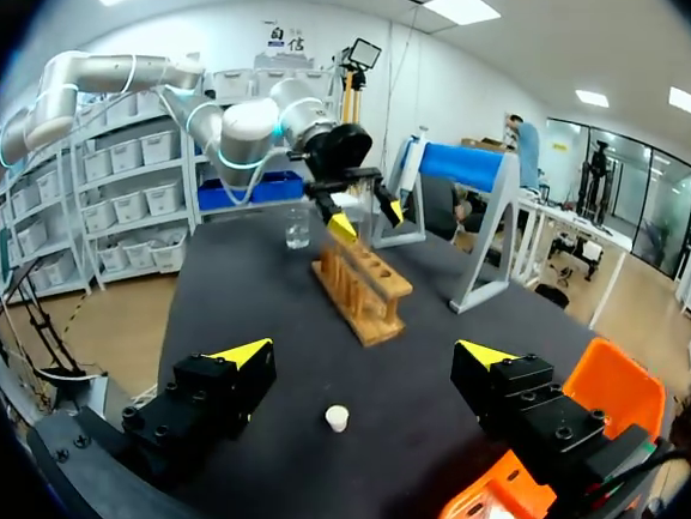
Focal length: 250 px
Kindly provide the distance between the spot at pixel 417,390 and the spot at pixel 228,212. I need it in m. Roughly is fine.
About 2.2 meters
Kindly provide the distance between the spot at pixel 441,55 and the spot at pixel 204,188. I need it in m. Roughly is fine.
About 3.2 meters
Kindly provide the distance between the spot at pixel 337,97 and the spot at pixel 200,163. I need it in m. Roughly is fine.
About 1.3 meters
How far from the camera would you say the spot at pixel 417,390 is (m)? Roughly is fine.
About 0.3 meters
what depth is the spot at pixel 228,212 at
I need it in m. Roughly is fine.
About 2.1 meters
